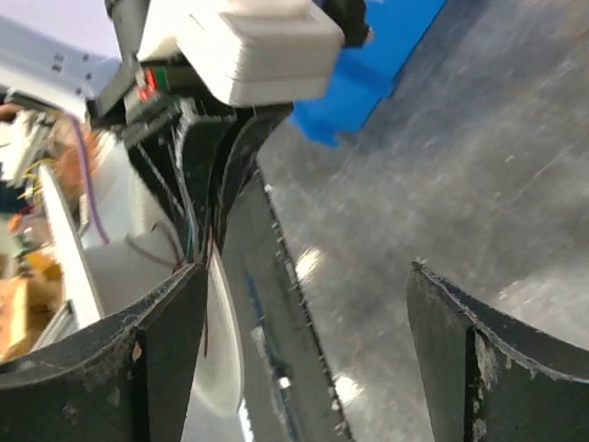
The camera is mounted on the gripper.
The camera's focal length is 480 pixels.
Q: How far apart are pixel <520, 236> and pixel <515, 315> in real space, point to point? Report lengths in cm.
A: 5.1 centimetres
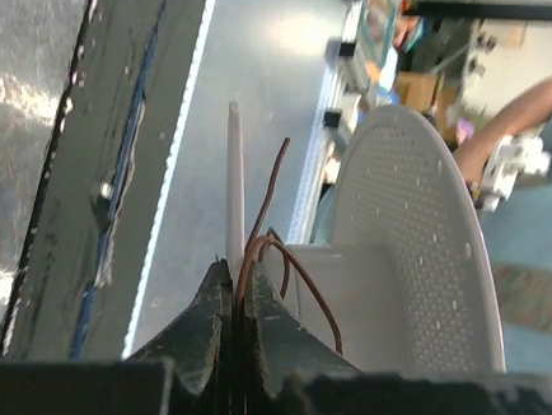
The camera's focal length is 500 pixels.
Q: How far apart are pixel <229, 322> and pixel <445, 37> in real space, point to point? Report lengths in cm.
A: 516.6 centimetres
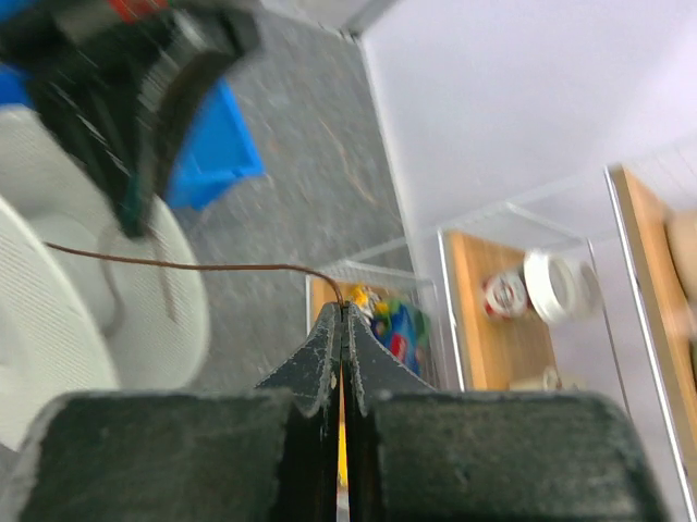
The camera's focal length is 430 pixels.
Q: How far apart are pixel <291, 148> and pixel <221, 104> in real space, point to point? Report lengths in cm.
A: 19.9 centimetres
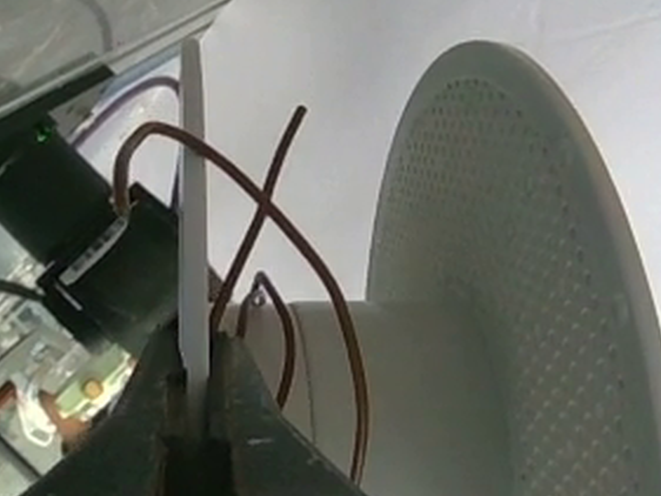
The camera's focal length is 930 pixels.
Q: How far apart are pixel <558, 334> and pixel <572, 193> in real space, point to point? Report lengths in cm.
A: 2.4 centimetres
